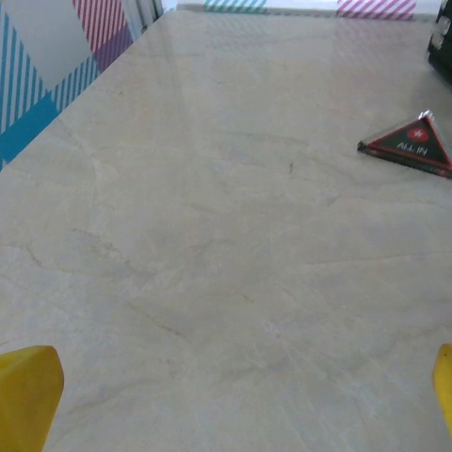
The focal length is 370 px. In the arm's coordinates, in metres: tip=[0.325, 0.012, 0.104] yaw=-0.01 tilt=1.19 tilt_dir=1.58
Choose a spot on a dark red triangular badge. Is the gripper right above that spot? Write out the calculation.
Dark red triangular badge: at (411, 146)
Where the gripper would land: (255, 444)
Offset right in the image ≈ 0.114 m
Offset up in the image ≈ 0.180 m
Image right, in the arm's axes = (cos(yaw), sin(yaw)) = (cos(-0.01), sin(-0.01)) = (1.000, -0.010)
Image up, in the arm's axes = (-sin(yaw), cos(yaw)) = (0.010, 1.000)
Move = offset right × image right + offset up × image up = 0.114 × (1.000, -0.010) + 0.180 × (0.010, 1.000) = (0.116, 0.179) m
New position = tip + move = (0.325, 0.012) + (0.116, 0.179) = (0.441, 0.191) m
Distance to move = √(0.116² + 0.179²) = 0.213 m
Lined up (within 0.02 m)? 0.213 ≥ 0.02, so no
